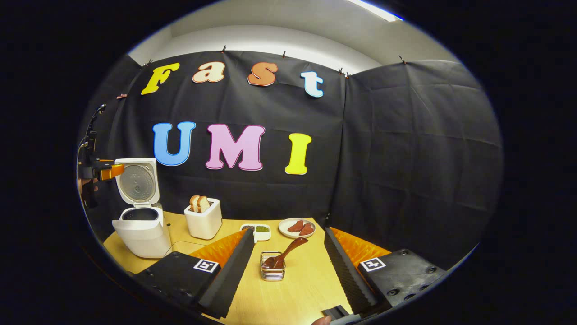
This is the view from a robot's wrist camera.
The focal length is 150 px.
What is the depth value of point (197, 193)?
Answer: 31.3 inches.
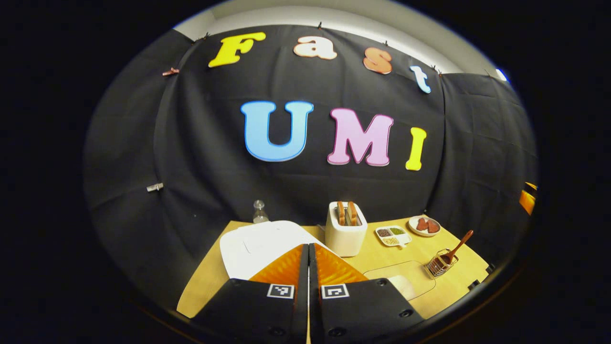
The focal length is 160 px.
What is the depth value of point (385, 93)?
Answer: 24.5 inches.
